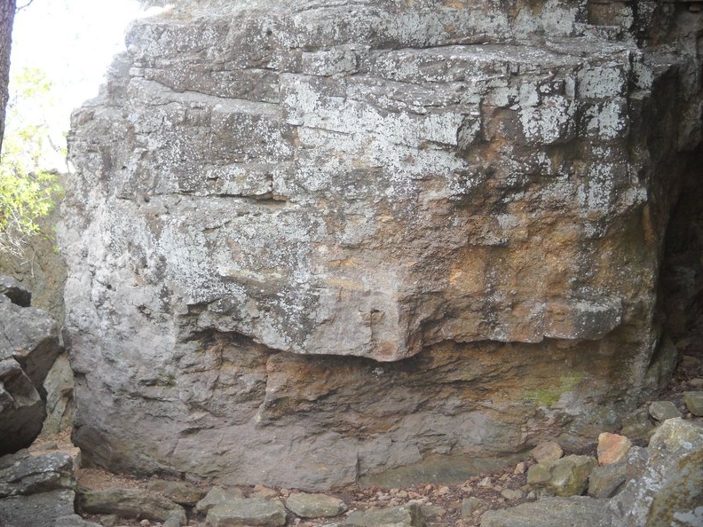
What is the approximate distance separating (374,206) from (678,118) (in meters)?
2.47

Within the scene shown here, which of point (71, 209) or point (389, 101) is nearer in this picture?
point (389, 101)

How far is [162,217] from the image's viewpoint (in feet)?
18.6

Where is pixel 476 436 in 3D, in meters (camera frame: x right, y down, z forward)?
(0.94, 1.31, 5.96)

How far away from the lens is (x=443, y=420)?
6.00 m

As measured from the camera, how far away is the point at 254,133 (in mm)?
5562

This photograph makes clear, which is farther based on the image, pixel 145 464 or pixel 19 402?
pixel 145 464

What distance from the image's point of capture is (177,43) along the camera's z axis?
583 centimetres

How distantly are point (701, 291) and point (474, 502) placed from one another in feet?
9.54

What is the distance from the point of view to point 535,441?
5.92 metres

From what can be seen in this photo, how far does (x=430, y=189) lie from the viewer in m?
5.22

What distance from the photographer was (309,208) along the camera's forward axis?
17.9 feet

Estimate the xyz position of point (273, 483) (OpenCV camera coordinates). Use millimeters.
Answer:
(-582, 1645, 5913)

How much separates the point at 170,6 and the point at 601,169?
3453 millimetres

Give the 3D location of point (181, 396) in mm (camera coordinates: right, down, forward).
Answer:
(-1273, 994, 5913)

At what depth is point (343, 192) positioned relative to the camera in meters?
5.34

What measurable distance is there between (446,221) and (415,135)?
607mm

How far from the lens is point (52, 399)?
8504 mm

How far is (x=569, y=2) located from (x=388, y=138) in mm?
1564

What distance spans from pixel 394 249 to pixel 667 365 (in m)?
2.41
